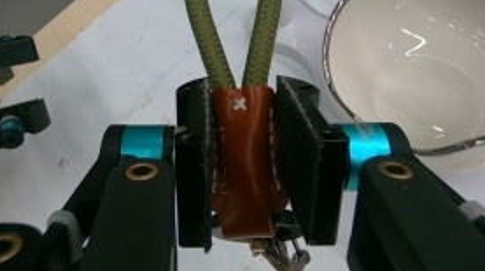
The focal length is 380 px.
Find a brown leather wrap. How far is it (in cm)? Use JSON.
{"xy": [249, 196], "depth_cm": 9.7}
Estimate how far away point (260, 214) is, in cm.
9.6
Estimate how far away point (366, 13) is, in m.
0.256
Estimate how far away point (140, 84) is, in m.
0.380
